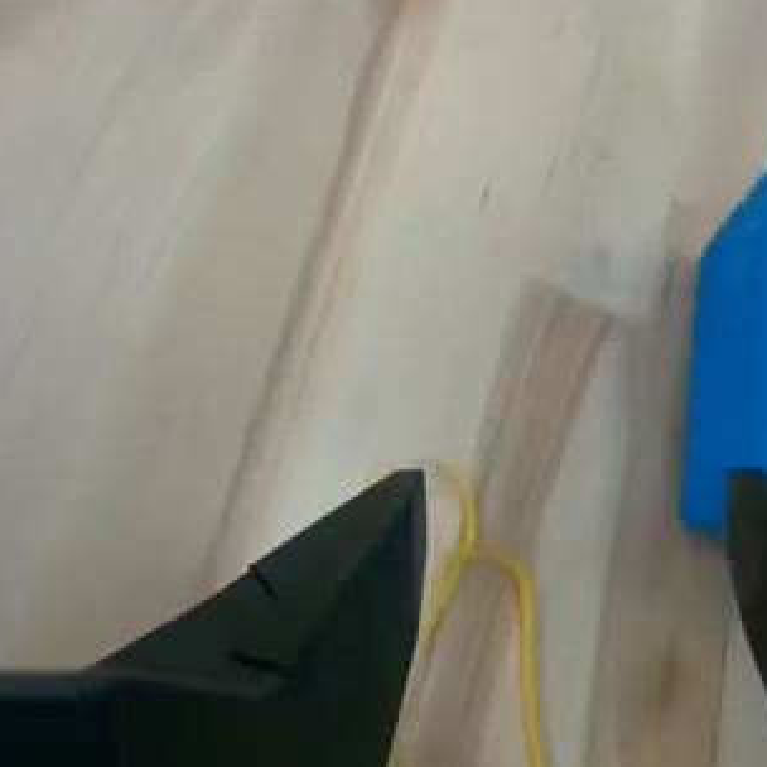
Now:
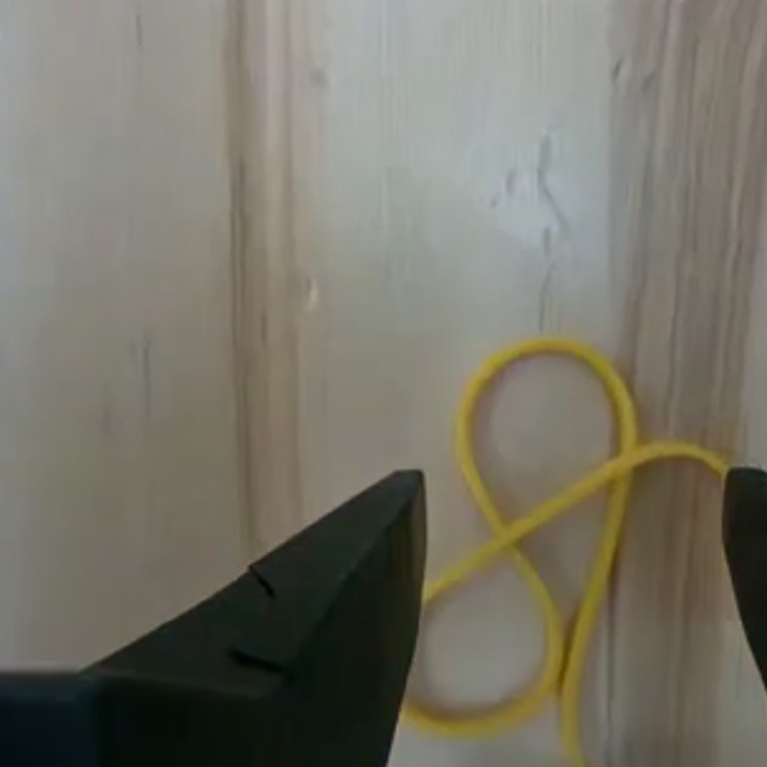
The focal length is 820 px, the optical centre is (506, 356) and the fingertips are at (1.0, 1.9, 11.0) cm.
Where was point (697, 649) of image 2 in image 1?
[478, 695]
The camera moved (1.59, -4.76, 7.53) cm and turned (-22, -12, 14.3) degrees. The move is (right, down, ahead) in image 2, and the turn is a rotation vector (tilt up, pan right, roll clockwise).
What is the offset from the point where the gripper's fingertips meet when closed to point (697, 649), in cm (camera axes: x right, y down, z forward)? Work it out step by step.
In image 1: (478, 695)
Lens distortion: small
Corrected for the turn = (478, 695) rotated by (22, 12, -14.3) degrees = (690, 344)
Disparity in y = 344 - 649 = -305 px
Pixels from centre = 344 - 356 = -12 px
Depth = (focal length × move down - pixels from centre × move ahead) / disparity = (820 × (-4.76) - (-12) × 7.53) / (-305) = (-3903.2 - (-90.36)) / (-305) = -3812.84 / (-305) = 12.5 cm
Right of the camera = (x - centre x) × depth / focal length = (697 - 506) × 12.5 / 820 = 2.9 cm
Down from the camera = (y - centre y) × depth / focal length = (649 - 356) × 12.5 / 820 = 4.5 cm
From the fingertips = (right, down, depth) - fingertips = (2.9, 4.5, 12.5) - (1.0, 1.9, 11.0) = (1.9, 2.6, 1.5) cm
Would the fingertips close on that exact spot? no
